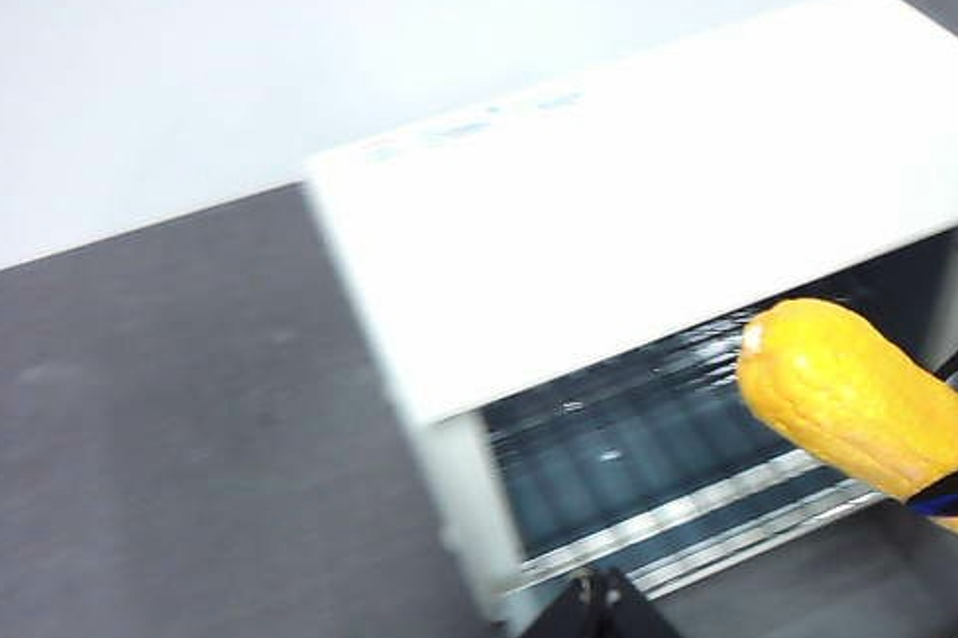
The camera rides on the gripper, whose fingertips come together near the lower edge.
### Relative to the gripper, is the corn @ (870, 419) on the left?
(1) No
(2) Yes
1

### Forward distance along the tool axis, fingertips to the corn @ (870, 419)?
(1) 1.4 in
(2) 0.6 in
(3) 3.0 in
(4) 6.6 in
4

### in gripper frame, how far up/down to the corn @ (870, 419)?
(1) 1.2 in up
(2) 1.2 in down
2

